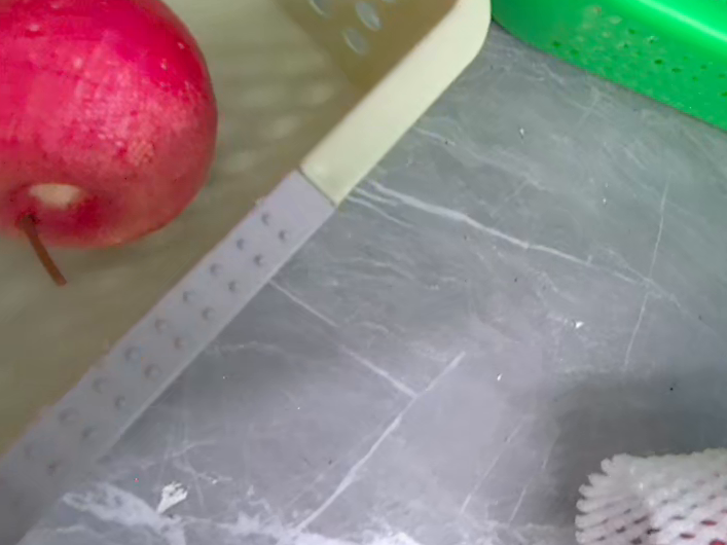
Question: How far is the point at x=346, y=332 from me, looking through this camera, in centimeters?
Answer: around 22.8cm

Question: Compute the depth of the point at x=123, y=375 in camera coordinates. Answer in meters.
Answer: around 0.136m

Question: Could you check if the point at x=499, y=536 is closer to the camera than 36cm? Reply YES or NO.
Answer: YES

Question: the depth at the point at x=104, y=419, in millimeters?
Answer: around 135mm

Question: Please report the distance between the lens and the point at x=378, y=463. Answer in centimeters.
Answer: around 22.5cm

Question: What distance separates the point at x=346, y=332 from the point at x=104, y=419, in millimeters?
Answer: around 100mm

